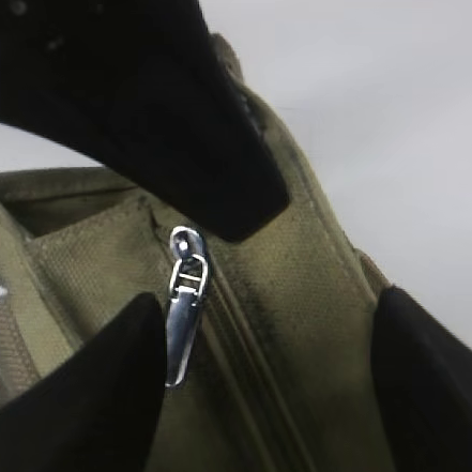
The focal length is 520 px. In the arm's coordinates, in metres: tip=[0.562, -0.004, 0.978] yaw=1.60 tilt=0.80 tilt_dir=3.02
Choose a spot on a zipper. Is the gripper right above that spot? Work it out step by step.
Zipper: at (247, 363)
Where the gripper would land: (258, 347)
Gap right in the image ≈ -0.003 m
Gap up in the image ≈ -0.004 m
Image right, in the arm's axes = (cos(yaw), sin(yaw)) = (cos(1.60), sin(1.60)) = (-0.029, 1.000)
Image up, in the arm's axes = (-sin(yaw), cos(yaw)) = (-1.000, -0.029)
Move = gap right × image right + gap up × image up = -0.003 × (-0.029, 1.000) + (-0.004) × (-1.000, -0.029) = (0.004, -0.003) m
Goal = tip + move = (0.562, -0.004) + (0.004, -0.003) = (0.566, -0.007) m
Length of the move = √(0.004² + (-0.003)²) = 0.005 m
Lined up (within 0.02 m)? 0.005 < 0.02, so yes
